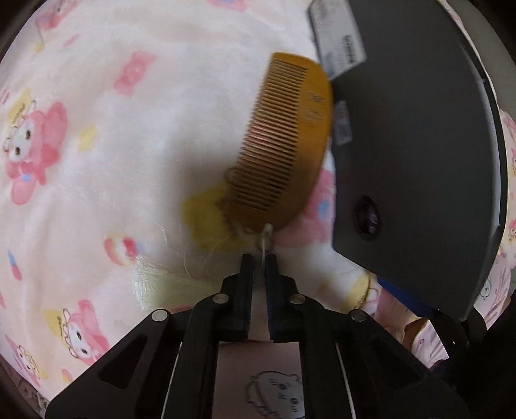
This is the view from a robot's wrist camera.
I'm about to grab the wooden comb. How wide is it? The wooden comb: about 44mm.
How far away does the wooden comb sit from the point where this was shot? Around 105mm.
